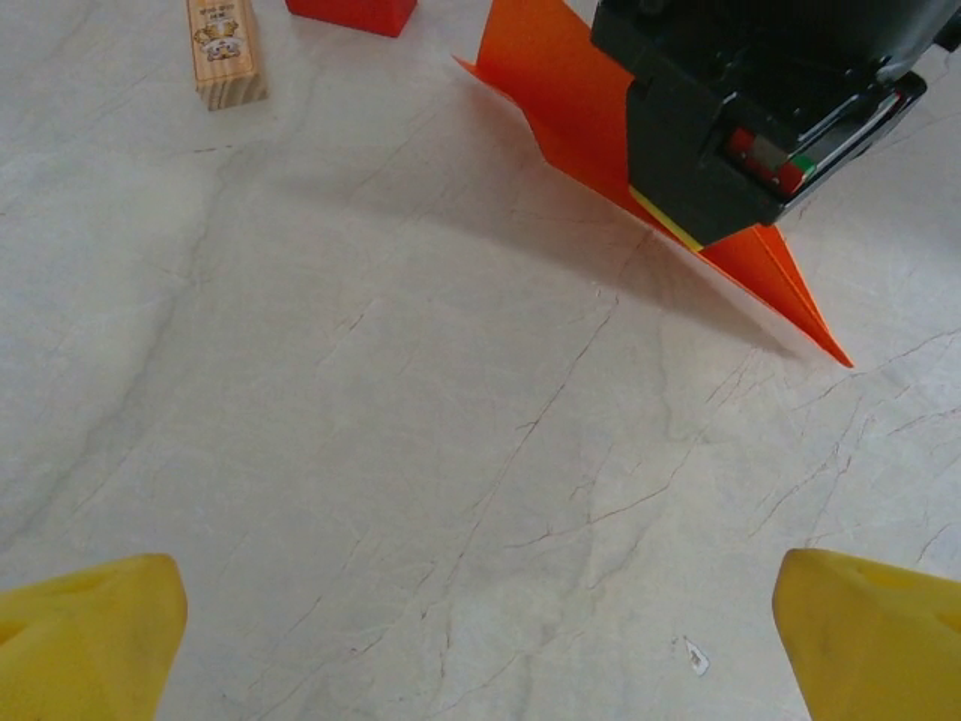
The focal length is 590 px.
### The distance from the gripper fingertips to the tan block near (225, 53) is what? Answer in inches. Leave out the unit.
10.8

